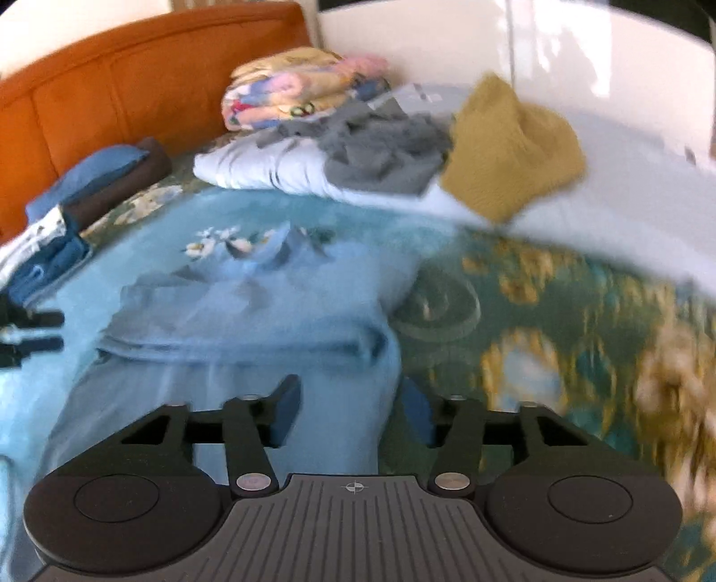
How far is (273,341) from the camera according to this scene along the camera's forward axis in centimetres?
25.5

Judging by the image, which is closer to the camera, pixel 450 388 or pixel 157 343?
pixel 450 388

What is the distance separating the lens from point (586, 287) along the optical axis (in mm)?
265

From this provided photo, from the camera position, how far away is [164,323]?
0.983 feet

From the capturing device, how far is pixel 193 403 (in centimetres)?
23.6

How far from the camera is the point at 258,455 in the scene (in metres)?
0.07

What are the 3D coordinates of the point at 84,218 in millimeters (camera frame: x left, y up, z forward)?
(722, 236, 659)

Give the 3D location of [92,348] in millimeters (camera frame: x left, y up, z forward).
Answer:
(310, -49, 307)

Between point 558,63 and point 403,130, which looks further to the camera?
point 558,63

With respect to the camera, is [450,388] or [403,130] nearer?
[450,388]

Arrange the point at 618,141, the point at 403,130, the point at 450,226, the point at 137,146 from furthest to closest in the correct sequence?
the point at 137,146, the point at 618,141, the point at 403,130, the point at 450,226

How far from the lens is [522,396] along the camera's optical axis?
200mm

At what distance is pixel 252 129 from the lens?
41.64 inches

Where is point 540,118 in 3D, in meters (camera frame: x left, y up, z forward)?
(-0.248, 0.250, 0.343)

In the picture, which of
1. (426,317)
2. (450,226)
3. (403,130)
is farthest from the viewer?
(403,130)

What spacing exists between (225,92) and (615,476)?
146.4 cm

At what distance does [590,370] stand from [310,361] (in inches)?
8.49

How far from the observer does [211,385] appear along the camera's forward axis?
0.25m

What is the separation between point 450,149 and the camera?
401mm

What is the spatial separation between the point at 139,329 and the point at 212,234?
0.23 metres

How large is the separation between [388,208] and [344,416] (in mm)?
288

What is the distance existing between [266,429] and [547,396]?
19.1cm

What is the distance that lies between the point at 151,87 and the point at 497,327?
50.01 inches
